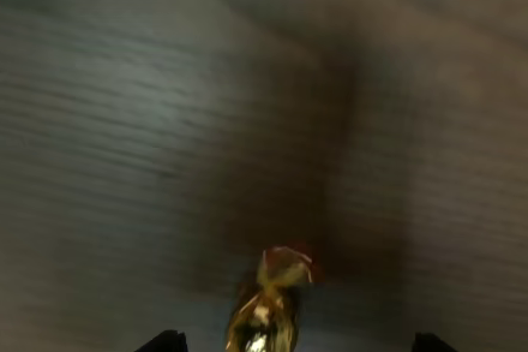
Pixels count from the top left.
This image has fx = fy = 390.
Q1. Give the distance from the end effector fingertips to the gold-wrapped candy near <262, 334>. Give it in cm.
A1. Approximately 1.3 centimeters.

